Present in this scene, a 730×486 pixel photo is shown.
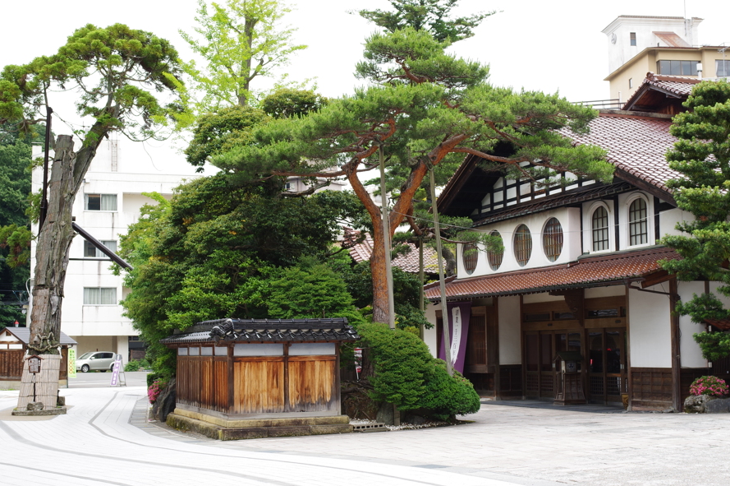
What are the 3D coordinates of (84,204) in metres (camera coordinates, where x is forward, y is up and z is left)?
(54.36, 2.66, 19.30)

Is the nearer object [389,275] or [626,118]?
[389,275]

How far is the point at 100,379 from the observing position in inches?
1852

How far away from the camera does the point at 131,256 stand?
98.4ft

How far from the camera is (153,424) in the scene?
21.2 meters

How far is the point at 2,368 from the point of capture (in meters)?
40.1

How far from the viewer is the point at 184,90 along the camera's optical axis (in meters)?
27.4

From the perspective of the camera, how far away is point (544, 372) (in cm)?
2596

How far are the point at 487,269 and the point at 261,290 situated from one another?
10.7 meters

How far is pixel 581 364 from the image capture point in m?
24.0

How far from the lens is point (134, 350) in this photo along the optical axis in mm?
58967

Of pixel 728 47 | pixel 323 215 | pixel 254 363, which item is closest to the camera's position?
pixel 254 363

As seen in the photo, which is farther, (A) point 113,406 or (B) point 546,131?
(A) point 113,406

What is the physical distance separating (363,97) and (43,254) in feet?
41.6

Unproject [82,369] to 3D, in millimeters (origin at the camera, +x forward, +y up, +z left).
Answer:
(53579, -8616, 19250)

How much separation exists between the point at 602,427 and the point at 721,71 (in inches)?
1858

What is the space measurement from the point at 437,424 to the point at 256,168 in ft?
24.3

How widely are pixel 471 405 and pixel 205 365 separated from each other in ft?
20.7

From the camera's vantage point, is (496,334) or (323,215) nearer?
(323,215)

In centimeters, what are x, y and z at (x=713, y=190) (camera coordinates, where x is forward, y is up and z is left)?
(1829, 120, -798)

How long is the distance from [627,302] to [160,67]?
16.1 m

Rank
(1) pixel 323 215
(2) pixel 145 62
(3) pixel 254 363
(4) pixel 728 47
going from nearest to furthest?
(3) pixel 254 363 < (1) pixel 323 215 < (2) pixel 145 62 < (4) pixel 728 47

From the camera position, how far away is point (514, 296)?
27.1 m
